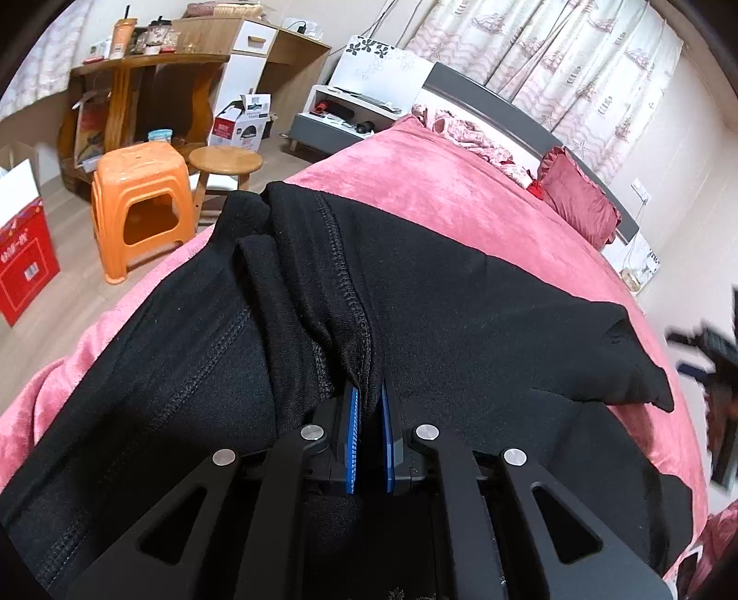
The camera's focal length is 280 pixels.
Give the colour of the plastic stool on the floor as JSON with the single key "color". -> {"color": "orange"}
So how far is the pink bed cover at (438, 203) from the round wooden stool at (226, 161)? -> Approx. 0.696 m.
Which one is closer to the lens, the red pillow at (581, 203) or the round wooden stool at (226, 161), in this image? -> The round wooden stool.
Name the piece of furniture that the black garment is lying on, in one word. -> Bed
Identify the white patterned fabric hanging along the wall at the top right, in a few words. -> Patterned curtains
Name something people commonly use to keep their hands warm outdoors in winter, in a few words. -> A pair of gloves
